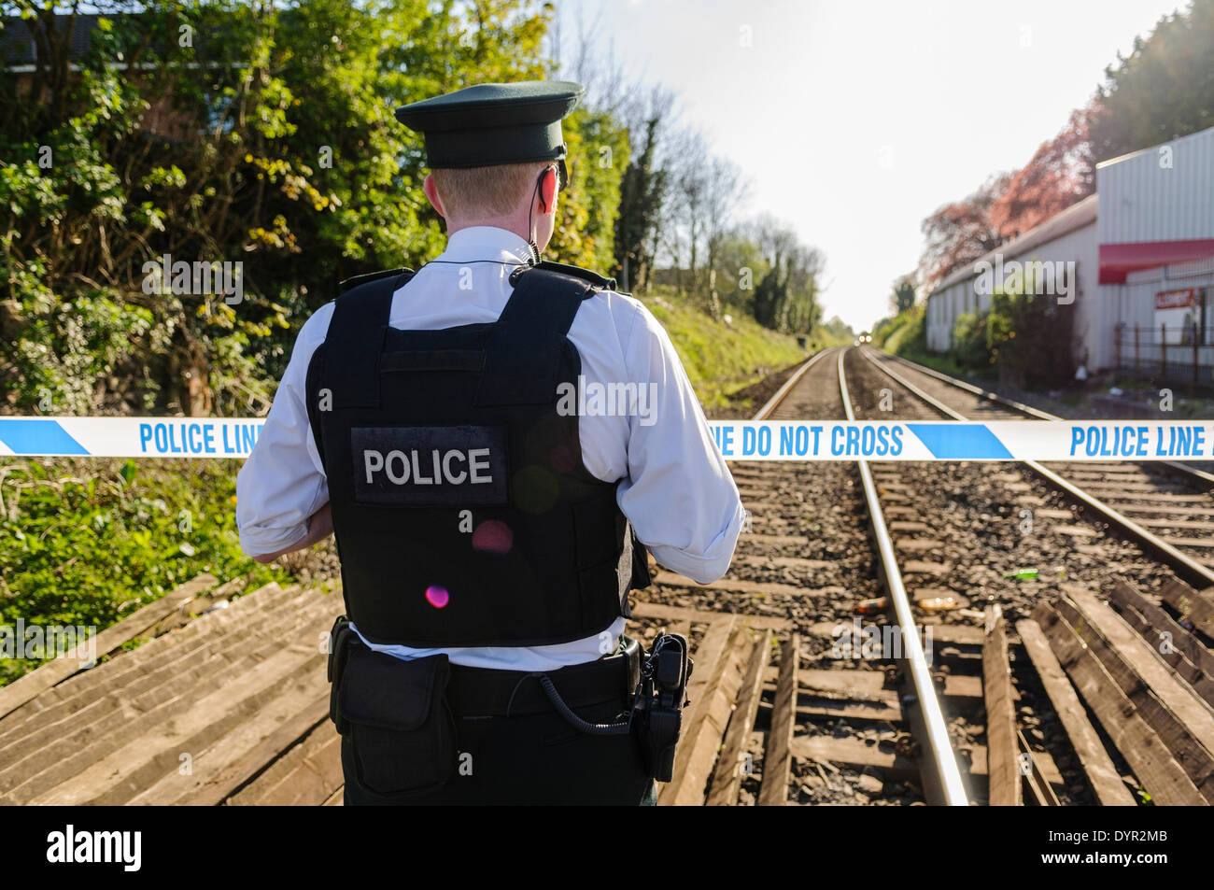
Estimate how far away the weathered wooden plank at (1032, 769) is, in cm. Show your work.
Edges: (1017, 730), (1054, 805)
Actual span ≈ 32.9 cm
Apparent span = √((1054 - 1017)² + (805 - 730)²) = 84 px
Focal length ≈ 750 px
Distance from the camera = focal length · actual span / apparent span = 750 · 32.9 / 84 = 293.8 cm
